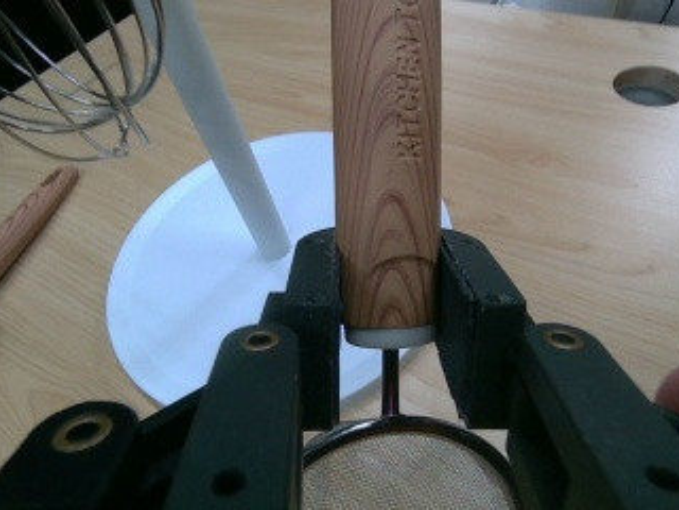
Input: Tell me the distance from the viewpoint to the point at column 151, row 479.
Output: Looks like 6.2 centimetres.
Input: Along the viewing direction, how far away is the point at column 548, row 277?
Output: Looks like 24.4 centimetres.
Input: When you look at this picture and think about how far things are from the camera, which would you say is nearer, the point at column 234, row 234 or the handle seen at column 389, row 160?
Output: That's the handle seen at column 389, row 160.
